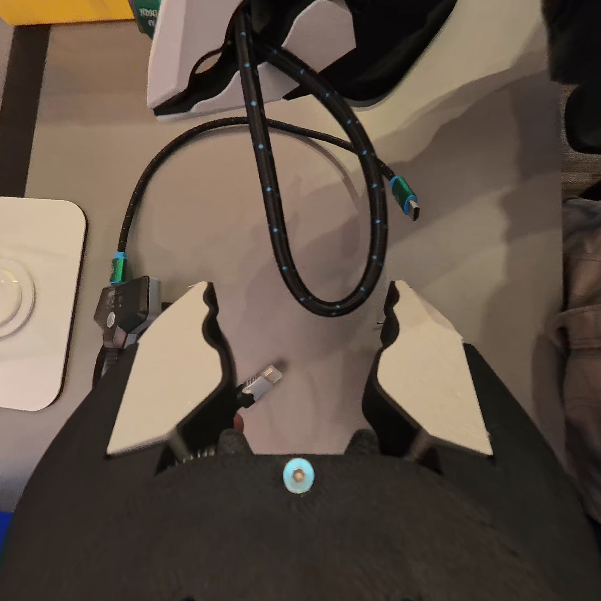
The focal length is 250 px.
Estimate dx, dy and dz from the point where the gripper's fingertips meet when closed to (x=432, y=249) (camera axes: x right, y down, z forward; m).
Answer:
(0.132, -0.040, 0.110)

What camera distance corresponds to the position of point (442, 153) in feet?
0.848

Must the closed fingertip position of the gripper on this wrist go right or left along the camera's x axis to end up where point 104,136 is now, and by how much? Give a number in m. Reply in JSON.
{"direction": "left", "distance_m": 0.222}

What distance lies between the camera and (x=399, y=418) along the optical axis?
6.3cm

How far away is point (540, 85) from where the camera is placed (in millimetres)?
256

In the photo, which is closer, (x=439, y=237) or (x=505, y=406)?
(x=505, y=406)

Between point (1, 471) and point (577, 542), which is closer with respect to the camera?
point (577, 542)

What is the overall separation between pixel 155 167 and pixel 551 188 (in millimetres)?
408

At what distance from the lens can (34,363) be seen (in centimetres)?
26.6

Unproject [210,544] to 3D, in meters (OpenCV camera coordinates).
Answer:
(-0.015, 0.039, 0.041)

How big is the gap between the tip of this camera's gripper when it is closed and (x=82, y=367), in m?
0.275

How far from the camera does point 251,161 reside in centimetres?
27.2

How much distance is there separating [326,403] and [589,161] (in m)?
1.417

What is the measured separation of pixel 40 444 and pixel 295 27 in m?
0.409

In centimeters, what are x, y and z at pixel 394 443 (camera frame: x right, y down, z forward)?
(2.6, 3.9, 6.9)

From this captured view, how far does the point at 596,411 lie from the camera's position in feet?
0.667

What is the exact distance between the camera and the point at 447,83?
0.864 feet

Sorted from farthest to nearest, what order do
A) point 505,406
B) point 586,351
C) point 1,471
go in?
1. point 1,471
2. point 586,351
3. point 505,406

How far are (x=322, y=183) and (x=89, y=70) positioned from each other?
307 millimetres

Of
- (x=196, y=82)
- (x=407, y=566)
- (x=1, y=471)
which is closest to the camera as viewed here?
(x=407, y=566)

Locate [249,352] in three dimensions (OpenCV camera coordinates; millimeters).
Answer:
(-52, 53, 257)

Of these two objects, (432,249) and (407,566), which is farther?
(432,249)

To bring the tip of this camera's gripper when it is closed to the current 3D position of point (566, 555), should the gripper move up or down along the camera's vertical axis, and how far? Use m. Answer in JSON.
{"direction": "down", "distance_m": 0.054}

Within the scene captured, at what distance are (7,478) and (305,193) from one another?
431 millimetres

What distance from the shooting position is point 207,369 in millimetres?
75

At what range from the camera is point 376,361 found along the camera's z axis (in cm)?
7.9

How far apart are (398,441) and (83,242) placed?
35.0 centimetres
